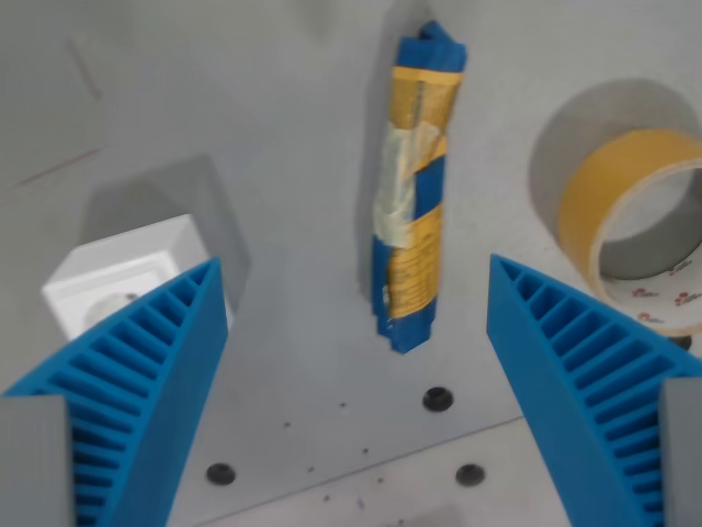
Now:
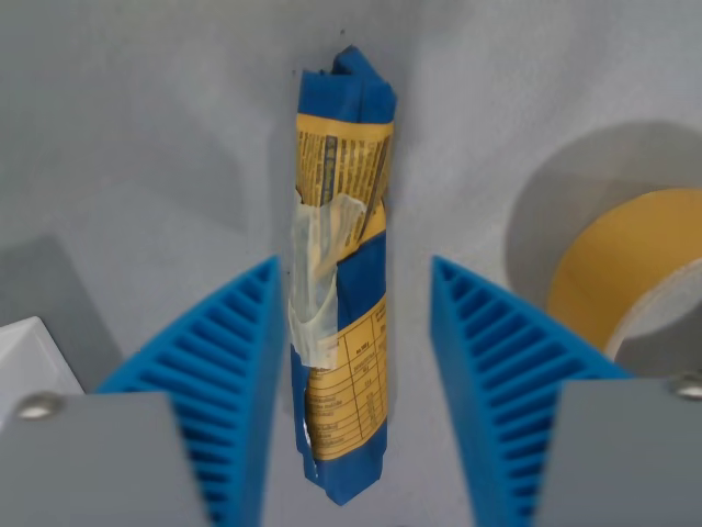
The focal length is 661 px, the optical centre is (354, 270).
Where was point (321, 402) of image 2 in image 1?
[397, 273]
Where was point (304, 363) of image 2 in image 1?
[387, 244]
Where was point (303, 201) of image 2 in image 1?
[397, 127]
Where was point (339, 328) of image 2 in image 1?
[413, 219]
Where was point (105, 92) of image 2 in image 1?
[254, 47]
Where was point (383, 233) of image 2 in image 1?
[444, 156]
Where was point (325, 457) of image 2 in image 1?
[396, 315]
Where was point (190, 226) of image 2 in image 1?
[304, 148]
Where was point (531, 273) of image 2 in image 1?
[546, 190]
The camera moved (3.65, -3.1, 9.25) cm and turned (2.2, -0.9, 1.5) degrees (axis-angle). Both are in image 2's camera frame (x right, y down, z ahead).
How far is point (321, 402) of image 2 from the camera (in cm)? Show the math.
Same point in image 1: (397, 273)
Lens distortion: small
Corrected for the turn = (397, 273) rotated by (-2.2, 0.9, -1.5) degrees = (408, 297)
Disparity in y = 297 − 402 = -105 px
Pixels from centre = 297 − 270 = 27 px
Depth = (focal length × move down − pixels from centre × move ahead) / disparity = (661 × (-3.1) − 27 × 9.25) / (-105) = (-2049.1 − 249.75) / (-105) = -2298.85 / (-105) = 21.9 cm
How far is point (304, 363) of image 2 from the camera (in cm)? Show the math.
Same point in image 1: (387, 244)
Lens distortion: small
Corrected for the turn = (387, 244) rotated by (-2.2, 0.9, -1.5) degrees = (397, 268)
Disparity in y = 268 − 363 = -95 px
Pixels from centre = 268 − 270 = -2 px
Depth = (focal length × move down − pixels from centre × move ahead) / disparity = (661 × (-3.1) − (-2) × 9.25) / (-95) = (-2049.1 − (-18.5)) / (-95) = -2030.6 / (-95) = 21.4 cm
